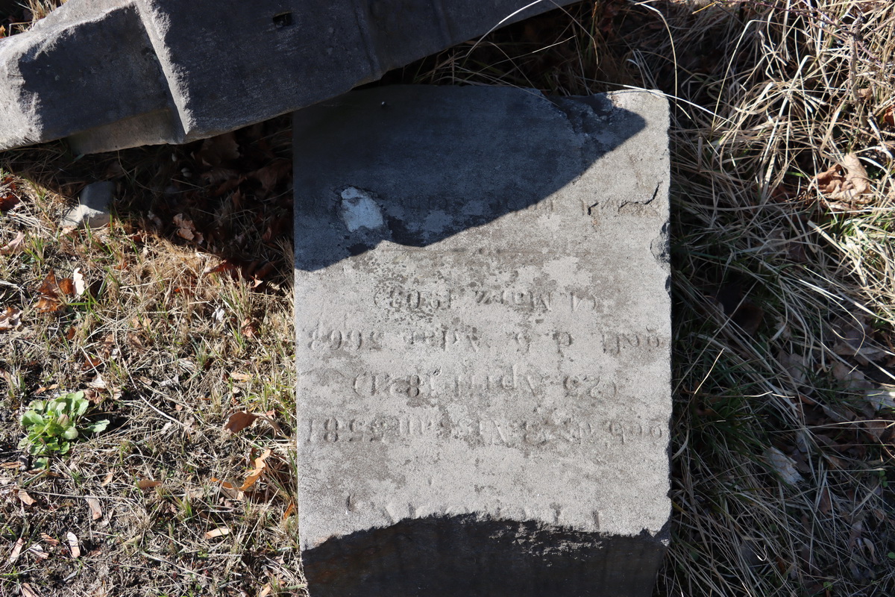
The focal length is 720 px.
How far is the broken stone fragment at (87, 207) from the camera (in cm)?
301.2
